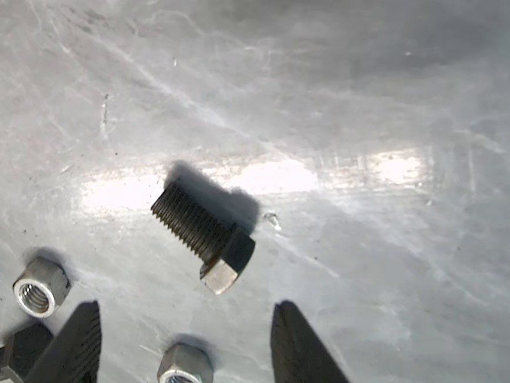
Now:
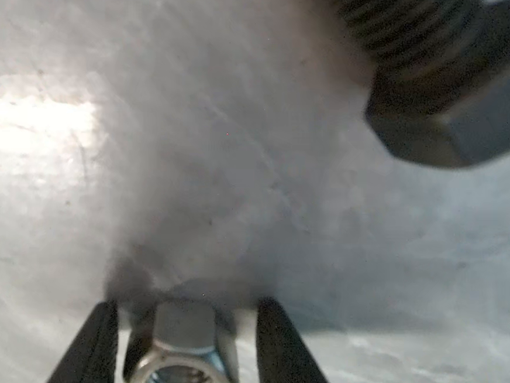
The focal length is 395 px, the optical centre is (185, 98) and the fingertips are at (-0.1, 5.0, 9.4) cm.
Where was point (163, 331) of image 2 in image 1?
[177, 361]
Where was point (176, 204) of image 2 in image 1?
[157, 298]
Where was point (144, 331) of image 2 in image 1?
[168, 360]
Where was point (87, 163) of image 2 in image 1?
[118, 282]
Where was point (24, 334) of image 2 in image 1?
[108, 360]
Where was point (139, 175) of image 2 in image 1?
[138, 285]
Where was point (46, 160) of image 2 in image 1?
[102, 281]
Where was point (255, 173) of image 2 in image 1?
[185, 284]
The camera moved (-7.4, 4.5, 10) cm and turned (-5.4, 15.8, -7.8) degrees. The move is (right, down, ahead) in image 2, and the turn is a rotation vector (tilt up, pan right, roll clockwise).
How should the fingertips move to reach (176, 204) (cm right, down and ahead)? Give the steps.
In image 1: (157, 298)
Lens distortion: small
Without the rotation = (157, 298) rotated by (5.4, -15.8, 7.8) degrees = (20, 252)
Shift in x = 20 - 176 = -156 px
Pixels from centre = 20 - 185 = -165 px
Depth = (focal length * move right - pixels from centre * move ahead) / shift = (395 * (-7.4) - (-165) * 10) / (-156) = (-2923 - (-1650)) / (-156) = -1273 / (-156) = 8.2 cm
Right of the camera ≈ -0.2 cm
Down from the camera ≈ 2.0 cm
Offset = (right, down, depth) - fingertips = (-0.2, 2.0, 8.2) - (-0.1, 5.0, 9.4) = (-0.1, -3.0, -1.2) cm
Between the fingers? no
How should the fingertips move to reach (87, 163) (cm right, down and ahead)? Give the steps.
In image 1: (118, 282)
Lens distortion: small
Without the rotation = (118, 282) rotated by (5.4, -15.8, 7.8) degrees = (-22, 235)
Shift in x = -22 - 87 = -109 px
Pixels from centre = -22 - 185 = -207 px
Depth = (focal length * move right - pixels from centre * move ahead) / shift = (395 * (-7.4) - (-207) * 10) / (-109) = (-2923 - (-2070)) / (-109) = -853 / (-109) = 7.8 cm
Right of the camera = (x - centre x) * depth / focal length = (87 - 185) * 7.8 / 395 = -1.9 cm
Down from the camera = (y - centre y) * depth / focal length = (163 - 98) * 7.8 / 395 = 1.3 cm
Offset = (right, down, depth) - fingertips = (-1.9, 1.3, 7.8) - (-0.1, 5.0, 9.4) = (-1.8, -3.7, -1.6) cm
Between the fingers? no
